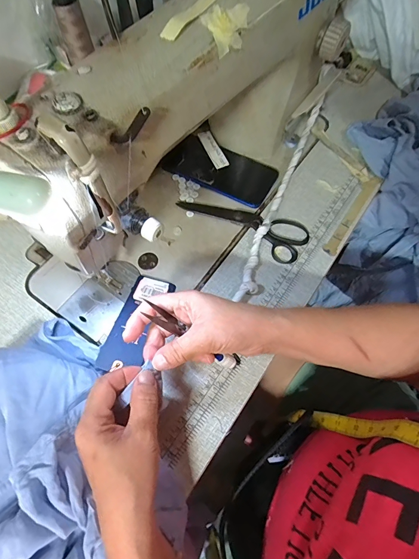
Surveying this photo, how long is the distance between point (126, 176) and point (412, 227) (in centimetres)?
42.9

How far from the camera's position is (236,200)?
462mm

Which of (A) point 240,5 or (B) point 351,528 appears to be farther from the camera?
(A) point 240,5

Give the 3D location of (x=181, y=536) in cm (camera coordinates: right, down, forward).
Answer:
(-2.5, 22.8, 30.0)

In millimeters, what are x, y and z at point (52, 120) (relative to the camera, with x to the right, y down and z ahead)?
(-86, -87, 185)

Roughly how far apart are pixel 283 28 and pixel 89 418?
404 millimetres

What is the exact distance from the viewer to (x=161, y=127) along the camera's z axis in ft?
0.864

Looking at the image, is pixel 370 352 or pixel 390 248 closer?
pixel 370 352

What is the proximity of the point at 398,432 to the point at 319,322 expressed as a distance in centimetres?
10.5

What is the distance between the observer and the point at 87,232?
26.0 cm

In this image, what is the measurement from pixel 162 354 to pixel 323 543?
194mm

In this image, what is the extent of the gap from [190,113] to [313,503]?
1.196 ft

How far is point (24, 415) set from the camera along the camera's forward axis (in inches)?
12.11

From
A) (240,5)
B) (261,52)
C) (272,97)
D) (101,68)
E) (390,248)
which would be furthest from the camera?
(390,248)

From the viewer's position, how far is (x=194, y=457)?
327mm

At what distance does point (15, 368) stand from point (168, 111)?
0.264m

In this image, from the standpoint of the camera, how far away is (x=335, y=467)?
1.075 feet

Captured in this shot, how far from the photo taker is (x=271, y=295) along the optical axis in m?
0.403

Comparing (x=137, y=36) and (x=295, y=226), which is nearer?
(x=137, y=36)

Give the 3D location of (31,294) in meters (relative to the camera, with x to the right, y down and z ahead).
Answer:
(-0.212, 0.017, 0.403)

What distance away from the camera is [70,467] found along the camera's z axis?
281mm

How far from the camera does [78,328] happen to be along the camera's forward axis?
1.261ft

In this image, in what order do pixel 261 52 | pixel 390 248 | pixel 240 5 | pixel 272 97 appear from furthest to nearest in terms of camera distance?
pixel 390 248 > pixel 272 97 > pixel 261 52 > pixel 240 5
